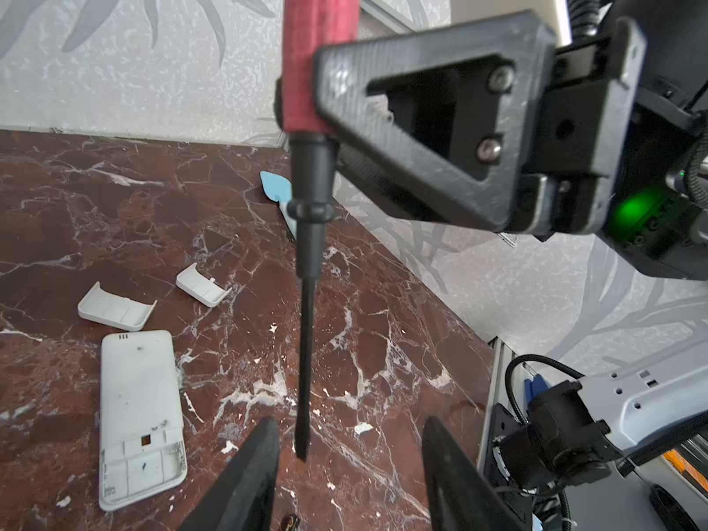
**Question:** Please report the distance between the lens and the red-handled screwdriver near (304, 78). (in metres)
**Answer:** 0.08 metres

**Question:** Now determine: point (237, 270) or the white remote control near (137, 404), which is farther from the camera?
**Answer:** point (237, 270)

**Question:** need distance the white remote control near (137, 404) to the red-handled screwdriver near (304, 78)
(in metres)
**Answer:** 0.27 metres

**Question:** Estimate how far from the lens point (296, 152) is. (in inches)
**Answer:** 4 inches

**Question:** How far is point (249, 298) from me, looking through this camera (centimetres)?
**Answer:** 40 centimetres

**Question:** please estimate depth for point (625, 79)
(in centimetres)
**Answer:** 9 centimetres

